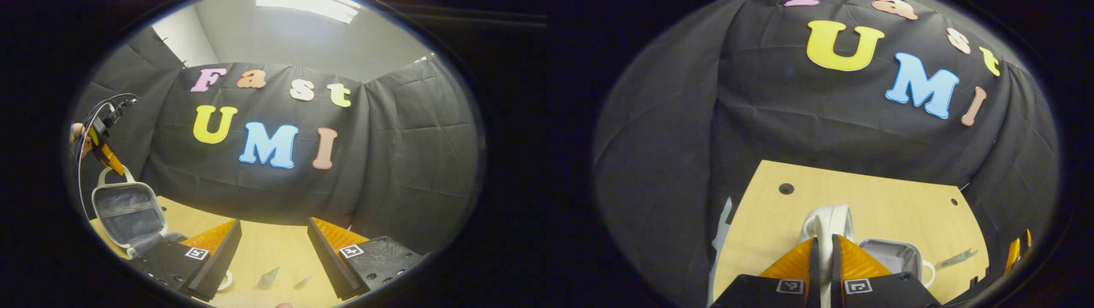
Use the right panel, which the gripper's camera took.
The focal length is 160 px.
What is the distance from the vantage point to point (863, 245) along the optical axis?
413mm

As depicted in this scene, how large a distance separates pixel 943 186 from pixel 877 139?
2.010ft

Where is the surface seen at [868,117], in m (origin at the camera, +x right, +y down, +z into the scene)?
(0.268, -0.239, 0.832)

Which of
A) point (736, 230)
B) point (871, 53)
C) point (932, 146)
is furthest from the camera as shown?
point (932, 146)

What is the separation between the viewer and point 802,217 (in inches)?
20.83

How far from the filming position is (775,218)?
0.505m

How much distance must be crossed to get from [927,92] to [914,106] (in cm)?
14.5

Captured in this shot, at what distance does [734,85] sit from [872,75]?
79.8cm

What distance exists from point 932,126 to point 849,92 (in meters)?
0.569

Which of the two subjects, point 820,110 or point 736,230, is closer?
point 736,230

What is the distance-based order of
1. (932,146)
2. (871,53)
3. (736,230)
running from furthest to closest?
(932,146)
(871,53)
(736,230)

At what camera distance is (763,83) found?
77.9 centimetres

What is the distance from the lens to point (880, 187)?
72.4cm

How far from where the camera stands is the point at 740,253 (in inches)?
13.98

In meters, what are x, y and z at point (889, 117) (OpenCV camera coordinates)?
(0.386, -0.246, 0.816)

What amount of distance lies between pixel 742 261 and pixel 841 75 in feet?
3.253

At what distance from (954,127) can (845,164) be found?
837 mm

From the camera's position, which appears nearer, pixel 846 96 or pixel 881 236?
pixel 881 236

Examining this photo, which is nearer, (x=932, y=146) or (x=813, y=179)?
(x=813, y=179)

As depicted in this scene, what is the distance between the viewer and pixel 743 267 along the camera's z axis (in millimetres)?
313

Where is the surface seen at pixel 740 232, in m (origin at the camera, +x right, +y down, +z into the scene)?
(-0.280, 0.294, 0.424)

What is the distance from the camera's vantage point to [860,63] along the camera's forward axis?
2.218ft

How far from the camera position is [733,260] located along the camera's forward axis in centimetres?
32.4
